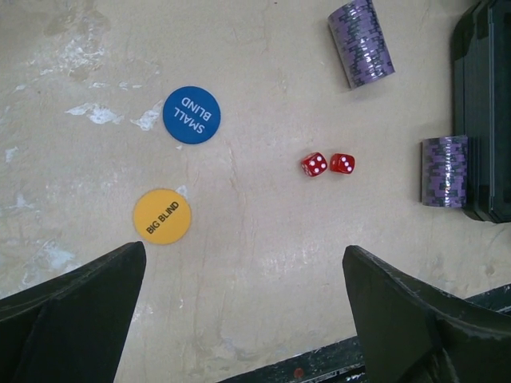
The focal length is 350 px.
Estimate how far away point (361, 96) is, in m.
0.34
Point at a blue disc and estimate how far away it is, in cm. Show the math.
Position in the image: (192, 112)
Edge pixels: (192, 86), (192, 144)
Apparent span = 144 - 86 = 58 px
True span ≈ 4.9 cm
Distance = focal length × true span / apparent span = 350 × 4.9 / 58 = 29.6 cm
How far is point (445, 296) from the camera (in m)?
0.09
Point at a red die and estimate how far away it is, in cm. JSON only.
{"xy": [314, 163], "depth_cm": 31.1}
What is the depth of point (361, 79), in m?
0.30
